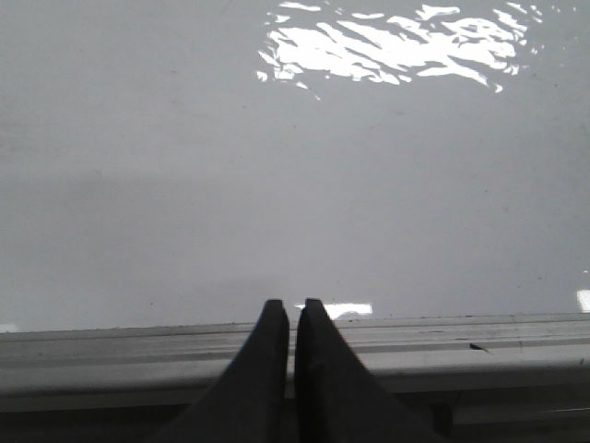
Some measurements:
Weighing the spot at pixel (478, 142) against the spot at pixel (391, 417) for camera distance, the nearer is the spot at pixel (391, 417).
Of the two, the spot at pixel (260, 387) and the spot at pixel (198, 366), the one nearest the camera is the spot at pixel (260, 387).
The distance between the lens and the spot at pixel (511, 333) is 18 centimeters.
A string stretched from the spot at pixel (122, 110) to the spot at pixel (511, 333) would measure 19 centimeters.
The spot at pixel (198, 366) lies at a distance from the spot at pixel (356, 222) of about 8 centimeters.
From where the picture was taken, the spot at pixel (122, 110) is about 19 centimeters away.
Measured point to point, the spot at pixel (260, 387) and the spot at pixel (391, 417) are 2 centimeters apart.
The photo places the spot at pixel (356, 222) at a depth of 19 centimeters.
